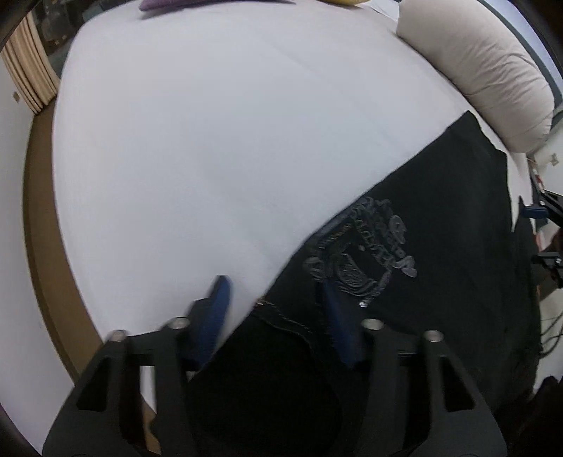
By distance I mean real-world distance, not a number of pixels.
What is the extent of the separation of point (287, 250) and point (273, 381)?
88 mm

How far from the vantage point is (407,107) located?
9.67 inches

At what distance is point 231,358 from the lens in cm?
11.3

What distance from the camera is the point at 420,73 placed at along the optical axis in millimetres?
335

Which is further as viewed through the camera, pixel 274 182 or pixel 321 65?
pixel 321 65

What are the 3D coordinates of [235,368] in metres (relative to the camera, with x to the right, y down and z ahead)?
(-0.025, 0.083, 0.110)

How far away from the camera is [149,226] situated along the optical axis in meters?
0.14

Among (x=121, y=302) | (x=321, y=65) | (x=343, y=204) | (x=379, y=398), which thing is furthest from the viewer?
(x=321, y=65)

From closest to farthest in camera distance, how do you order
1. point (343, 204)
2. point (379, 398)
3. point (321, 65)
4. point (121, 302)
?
point (379, 398), point (121, 302), point (343, 204), point (321, 65)

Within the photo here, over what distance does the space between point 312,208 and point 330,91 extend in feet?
0.53

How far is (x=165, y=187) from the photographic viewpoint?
0.487 feet

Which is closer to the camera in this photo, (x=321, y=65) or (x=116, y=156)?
(x=116, y=156)

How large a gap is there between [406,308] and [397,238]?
0.06m

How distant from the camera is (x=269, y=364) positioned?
0.11m

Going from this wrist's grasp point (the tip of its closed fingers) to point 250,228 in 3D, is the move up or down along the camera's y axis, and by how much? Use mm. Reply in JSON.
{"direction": "up", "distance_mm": 36}

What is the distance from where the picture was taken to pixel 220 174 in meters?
0.16

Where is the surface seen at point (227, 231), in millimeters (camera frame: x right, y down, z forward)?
(-34, 1, 147)

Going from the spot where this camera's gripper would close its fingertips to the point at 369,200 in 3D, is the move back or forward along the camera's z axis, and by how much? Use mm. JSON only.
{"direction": "forward", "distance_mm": 36}

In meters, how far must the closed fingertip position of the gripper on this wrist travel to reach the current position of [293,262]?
0.02

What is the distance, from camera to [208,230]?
0.474 ft

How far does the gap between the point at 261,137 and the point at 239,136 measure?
1.9cm

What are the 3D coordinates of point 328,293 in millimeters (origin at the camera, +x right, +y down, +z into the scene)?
(24, 30, 98)

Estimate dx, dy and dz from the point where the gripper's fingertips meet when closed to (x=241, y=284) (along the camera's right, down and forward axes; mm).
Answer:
(-23, 1, 6)

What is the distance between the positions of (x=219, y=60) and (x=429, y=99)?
374 mm

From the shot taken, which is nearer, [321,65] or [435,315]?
[435,315]

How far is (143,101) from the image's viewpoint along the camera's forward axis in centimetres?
17.3

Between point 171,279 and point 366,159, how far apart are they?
0.19 metres
